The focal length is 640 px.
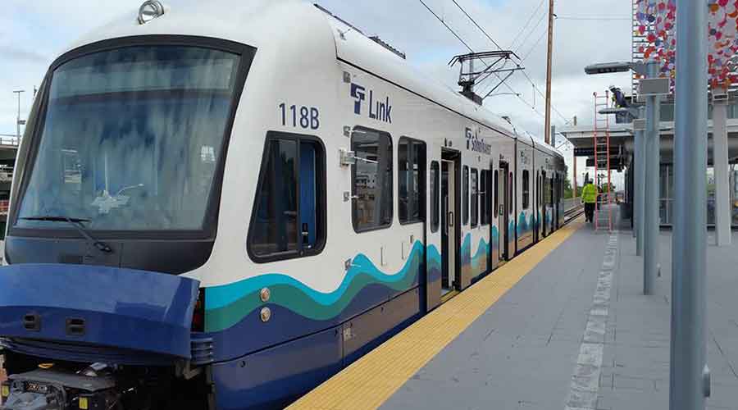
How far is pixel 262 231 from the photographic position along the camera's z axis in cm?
447

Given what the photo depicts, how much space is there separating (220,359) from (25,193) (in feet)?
6.37

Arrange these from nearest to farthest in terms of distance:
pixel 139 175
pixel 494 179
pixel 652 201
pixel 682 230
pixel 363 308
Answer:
pixel 682 230 < pixel 139 175 < pixel 363 308 < pixel 652 201 < pixel 494 179

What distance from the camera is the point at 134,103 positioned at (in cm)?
439

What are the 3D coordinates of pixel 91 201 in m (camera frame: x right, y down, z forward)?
(-1.89, -0.03, 4.39)

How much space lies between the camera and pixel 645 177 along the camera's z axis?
9891 millimetres

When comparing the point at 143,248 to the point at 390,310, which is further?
the point at 390,310

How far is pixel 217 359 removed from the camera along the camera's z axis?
4105 millimetres

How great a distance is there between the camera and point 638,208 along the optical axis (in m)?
14.8

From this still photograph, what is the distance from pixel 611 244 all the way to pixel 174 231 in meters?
14.3

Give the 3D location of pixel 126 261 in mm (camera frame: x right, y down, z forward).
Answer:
(-1545, 363, 4102)

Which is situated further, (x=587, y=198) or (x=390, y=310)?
(x=587, y=198)

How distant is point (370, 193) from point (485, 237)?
554 centimetres

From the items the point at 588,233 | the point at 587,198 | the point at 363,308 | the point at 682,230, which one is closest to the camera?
the point at 682,230

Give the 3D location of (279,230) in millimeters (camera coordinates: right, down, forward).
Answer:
(-646, 186, 4629)

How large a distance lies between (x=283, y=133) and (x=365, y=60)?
5.16 ft

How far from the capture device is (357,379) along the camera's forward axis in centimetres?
494

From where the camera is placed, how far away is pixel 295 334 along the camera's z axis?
4.75 meters

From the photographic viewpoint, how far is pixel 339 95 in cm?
532

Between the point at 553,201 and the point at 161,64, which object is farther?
the point at 553,201

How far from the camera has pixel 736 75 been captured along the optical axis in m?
14.5

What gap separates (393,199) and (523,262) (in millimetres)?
6465

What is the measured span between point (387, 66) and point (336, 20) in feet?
2.85
